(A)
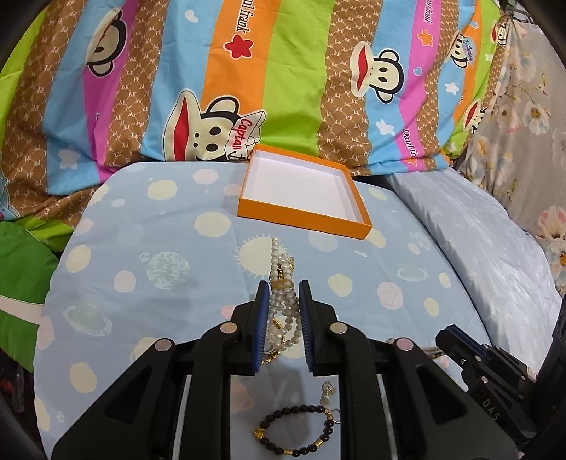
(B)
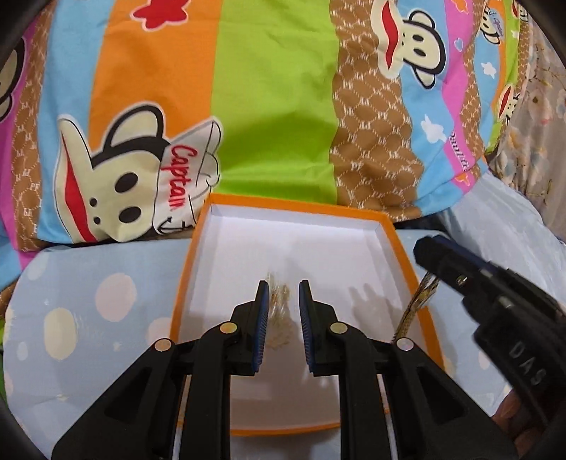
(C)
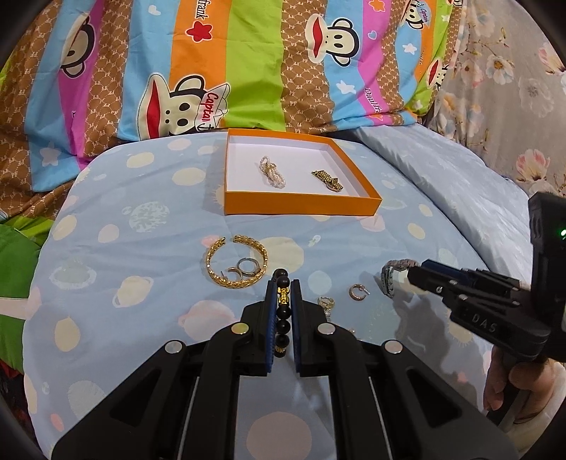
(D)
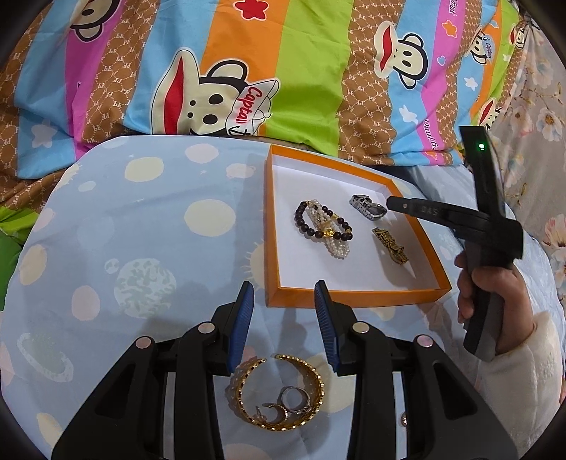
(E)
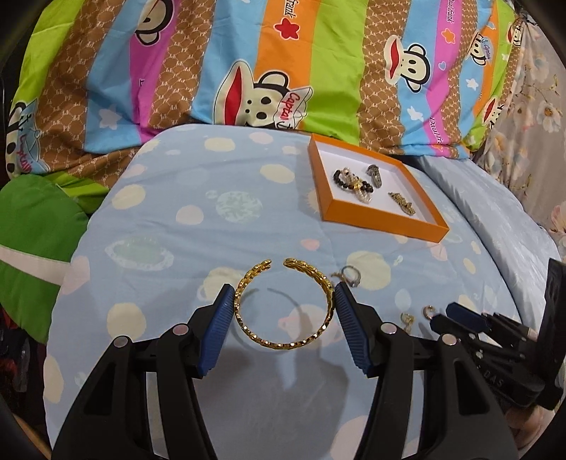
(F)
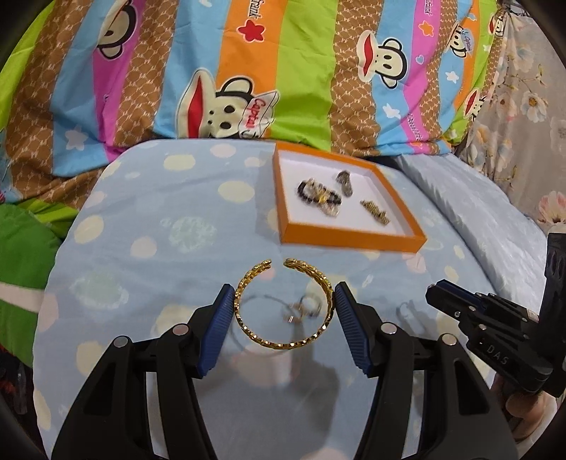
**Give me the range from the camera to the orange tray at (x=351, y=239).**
240 mm.

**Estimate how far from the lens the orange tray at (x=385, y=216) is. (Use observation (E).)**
244 mm.

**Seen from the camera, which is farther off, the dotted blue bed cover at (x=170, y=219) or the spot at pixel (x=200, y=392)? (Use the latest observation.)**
The dotted blue bed cover at (x=170, y=219).

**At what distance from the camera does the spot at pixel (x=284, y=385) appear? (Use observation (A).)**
165 mm.

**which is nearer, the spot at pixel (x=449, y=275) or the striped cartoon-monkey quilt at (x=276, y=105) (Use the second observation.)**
The spot at pixel (x=449, y=275).

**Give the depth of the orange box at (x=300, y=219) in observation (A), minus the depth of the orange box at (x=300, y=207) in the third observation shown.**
53 mm.

